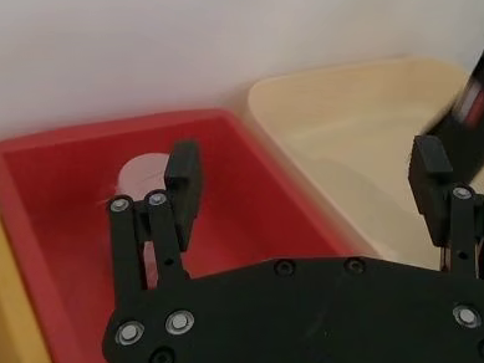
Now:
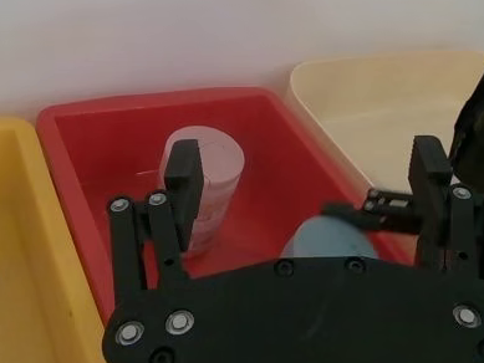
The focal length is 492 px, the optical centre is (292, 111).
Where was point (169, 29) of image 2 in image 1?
[119, 57]
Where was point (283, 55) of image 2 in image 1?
[240, 75]
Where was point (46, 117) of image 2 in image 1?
out of view
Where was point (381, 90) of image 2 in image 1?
[343, 103]
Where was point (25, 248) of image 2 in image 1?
out of view
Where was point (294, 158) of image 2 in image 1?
[255, 180]
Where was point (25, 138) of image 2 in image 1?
out of view
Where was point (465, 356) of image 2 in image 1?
on the gripper
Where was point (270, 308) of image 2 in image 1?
on the gripper
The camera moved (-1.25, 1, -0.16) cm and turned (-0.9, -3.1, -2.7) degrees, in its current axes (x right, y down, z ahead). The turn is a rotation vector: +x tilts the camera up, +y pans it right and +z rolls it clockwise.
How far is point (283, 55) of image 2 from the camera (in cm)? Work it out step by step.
In image 1: (240, 75)
Lens distortion: small
With the camera's turn undone = (240, 75) rotated by (0.9, 3.1, 2.7) degrees = (269, 66)
Disparity in x = 269 − 283 = -14 px
Pixels from centre = 269 − 292 = -23 px
Depth = (focal length × move right − pixels from centre × move ahead) / disparity = (492 × (-1.25) − (-23) × (-0.16)) / (-14) = (-615 − 3.68) / (-14) = -618.68 / (-14) = 44.2 cm
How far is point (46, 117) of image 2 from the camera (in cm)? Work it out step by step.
In image 1: out of view, so can't triangulate
Depth ≈ 31.6 cm
